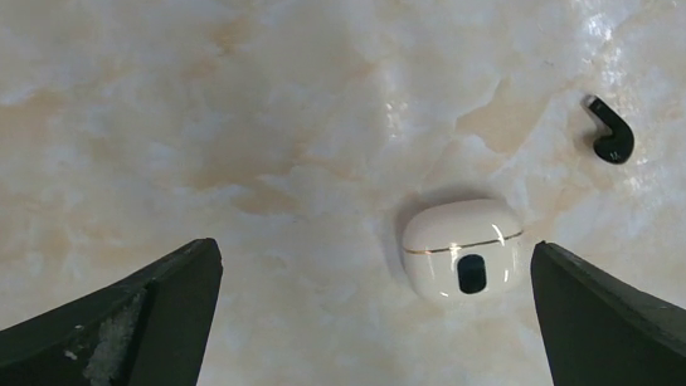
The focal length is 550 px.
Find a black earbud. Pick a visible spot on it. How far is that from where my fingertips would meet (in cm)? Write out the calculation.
Where the fingertips would meet: at (371, 258), depth ≈ 14.9 cm
Black earbud: at (612, 146), depth ≈ 23.6 cm
Forward = object depth - fingertip depth = 23.6 - 14.9 = 8.7 cm
Right of the fingertips ≈ 10.5 cm
Down from the fingertips ≈ -3.7 cm
Distance = √(forward² + right² + down²) = √(8.7² + 10.5² + (-3.7)²) = 14.1 cm
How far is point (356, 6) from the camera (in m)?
0.229
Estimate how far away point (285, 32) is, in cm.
23.0
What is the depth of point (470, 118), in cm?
24.3
